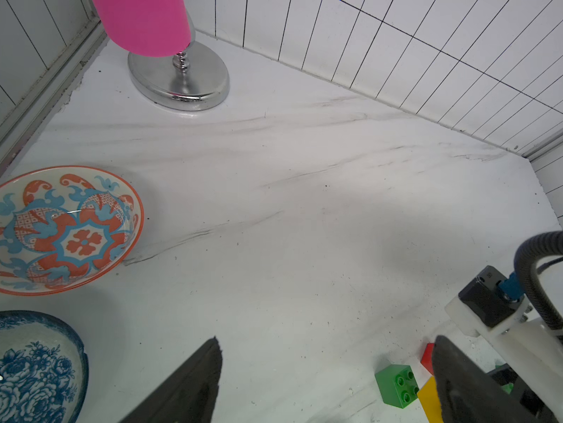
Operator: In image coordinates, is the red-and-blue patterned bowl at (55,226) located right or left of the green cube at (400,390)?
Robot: left
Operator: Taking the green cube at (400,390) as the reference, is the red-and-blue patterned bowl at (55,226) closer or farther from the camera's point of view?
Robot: farther
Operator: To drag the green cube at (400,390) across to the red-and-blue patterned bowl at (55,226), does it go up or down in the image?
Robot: up
